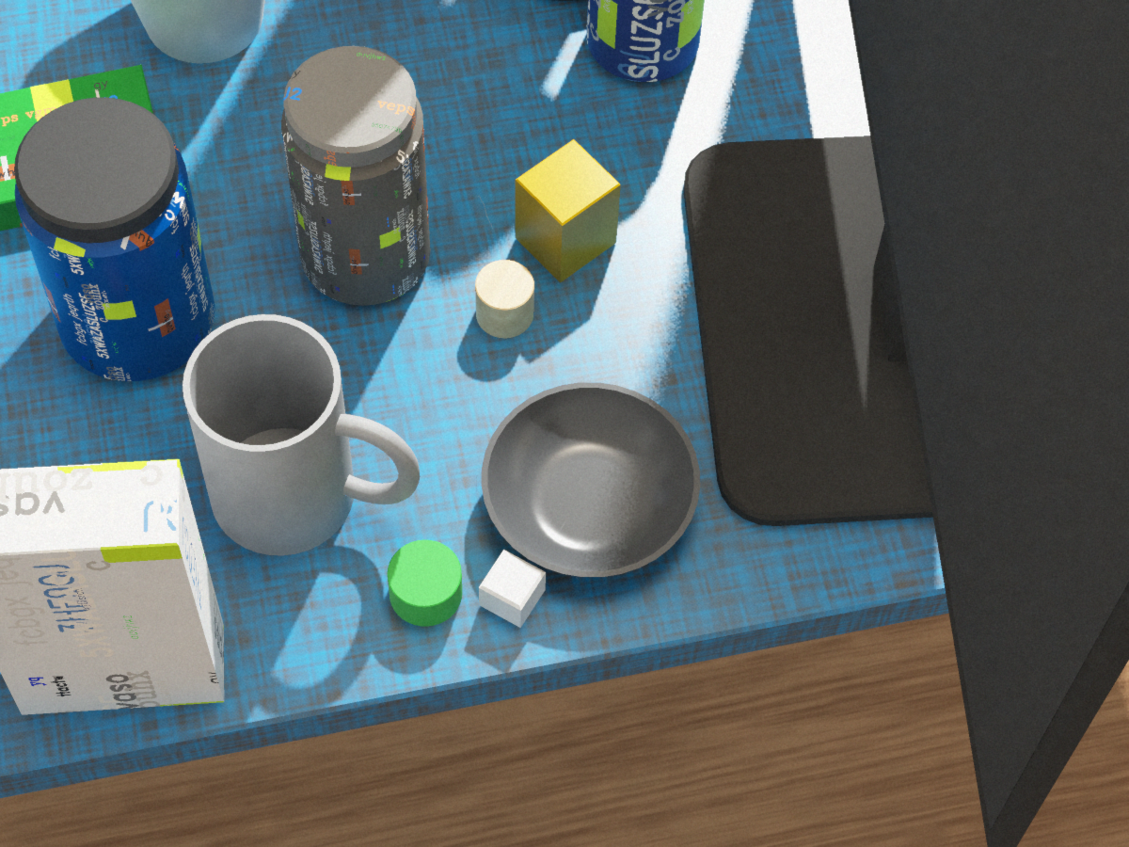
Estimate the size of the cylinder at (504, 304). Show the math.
True size ≈ 3.8 cm
Edges: (504, 260), (504, 337)
Size in pixels = 337 − 260 = 77 px
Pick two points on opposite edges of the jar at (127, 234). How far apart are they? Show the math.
True size ≈ 7.6 cm
Edges: (36, 265), (195, 212)
Size in pixels = √((195 − 36)² + (265 − 212)²) = 168 px
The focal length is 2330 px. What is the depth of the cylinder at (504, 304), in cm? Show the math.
Depth = focal length × true size / size in pixels = 2330 × 3.8 / 77 = 115.0 cm
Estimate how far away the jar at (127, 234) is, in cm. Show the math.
Depth = focal length × true size / size in pixels = 2330 × 7.6 / 168 = 105.4 cm
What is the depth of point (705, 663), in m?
1.731
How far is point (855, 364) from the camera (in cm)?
115.0
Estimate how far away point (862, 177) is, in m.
1.203
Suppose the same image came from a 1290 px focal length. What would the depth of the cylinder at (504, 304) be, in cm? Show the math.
Depth = focal length × true size / size in pixels = 1290 × 3.8 / 77 = 63.7 cm
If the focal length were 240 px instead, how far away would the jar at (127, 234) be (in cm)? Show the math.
Depth = focal length × true size / size in pixels = 240 × 7.6 / 168 = 10.9 cm
